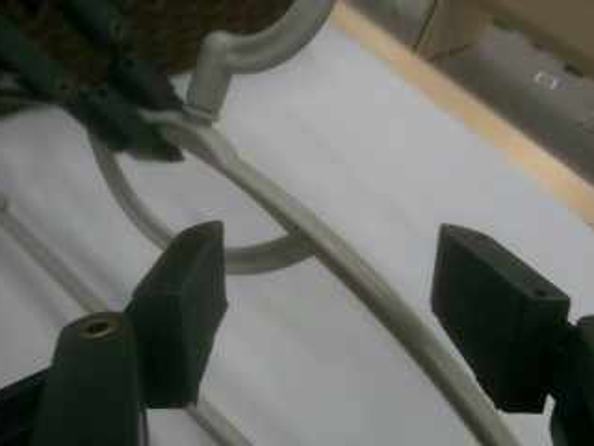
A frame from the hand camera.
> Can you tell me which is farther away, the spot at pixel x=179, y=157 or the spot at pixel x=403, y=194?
spot at pixel x=403, y=194
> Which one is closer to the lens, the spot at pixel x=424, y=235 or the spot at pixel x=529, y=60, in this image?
spot at pixel x=424, y=235
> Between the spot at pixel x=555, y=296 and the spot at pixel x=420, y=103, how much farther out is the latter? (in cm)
36.1
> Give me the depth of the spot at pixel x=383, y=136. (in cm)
38.2
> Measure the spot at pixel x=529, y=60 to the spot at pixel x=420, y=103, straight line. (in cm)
202.6
